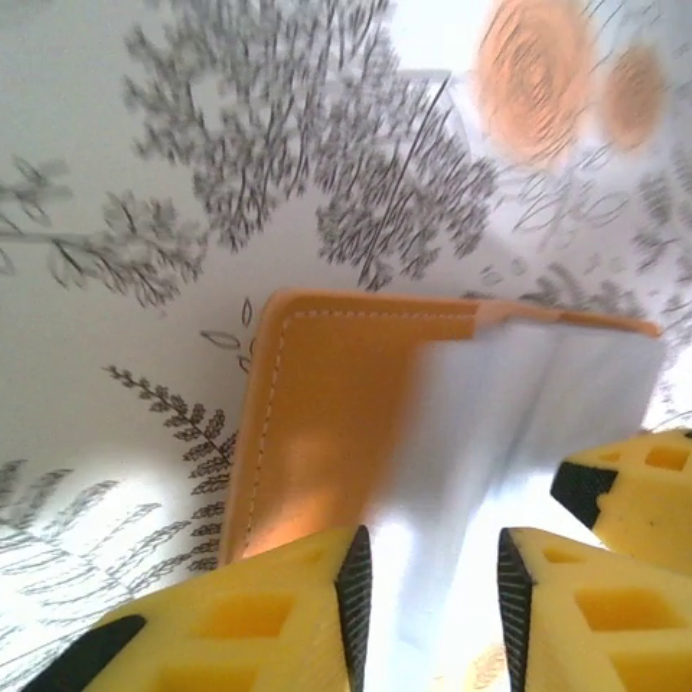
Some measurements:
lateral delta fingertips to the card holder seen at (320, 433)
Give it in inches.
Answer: Left by 1.0 in
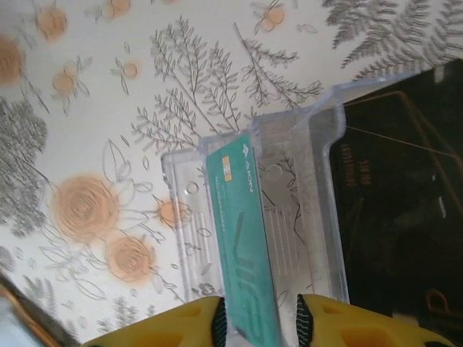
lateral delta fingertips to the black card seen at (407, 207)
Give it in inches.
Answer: Right by 1.6 in
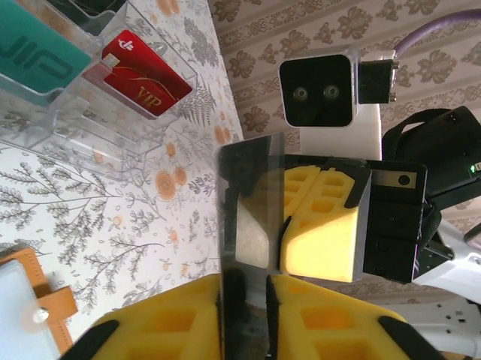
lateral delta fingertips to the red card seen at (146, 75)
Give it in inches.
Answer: Left by 3.4 in
